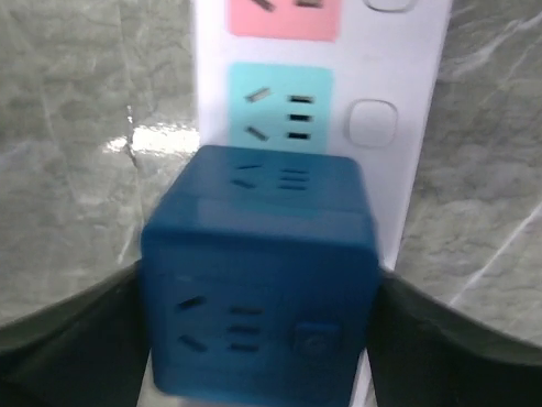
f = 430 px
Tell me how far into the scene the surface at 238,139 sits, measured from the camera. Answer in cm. Approx. 14.8 cm
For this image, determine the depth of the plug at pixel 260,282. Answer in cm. Approx. 10.6 cm
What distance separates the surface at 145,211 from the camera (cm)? Approx. 20.3 cm
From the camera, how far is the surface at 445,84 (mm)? Approx. 166 mm
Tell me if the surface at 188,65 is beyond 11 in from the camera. Nope
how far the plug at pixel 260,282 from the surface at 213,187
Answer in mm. Approx. 32 mm
